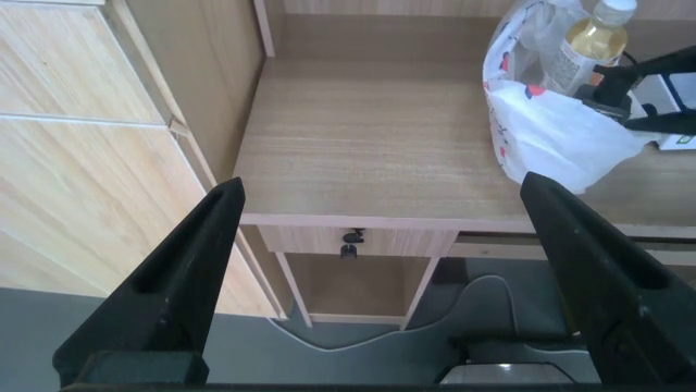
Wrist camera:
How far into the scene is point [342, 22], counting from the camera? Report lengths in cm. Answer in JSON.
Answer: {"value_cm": 70.0}
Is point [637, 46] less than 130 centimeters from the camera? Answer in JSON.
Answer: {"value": true}
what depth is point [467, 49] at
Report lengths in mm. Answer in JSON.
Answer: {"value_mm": 656}
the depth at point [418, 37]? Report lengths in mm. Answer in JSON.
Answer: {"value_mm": 674}
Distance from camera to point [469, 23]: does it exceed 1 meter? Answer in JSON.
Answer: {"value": false}
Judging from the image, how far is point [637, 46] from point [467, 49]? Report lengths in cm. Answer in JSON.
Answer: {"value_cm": 31.9}
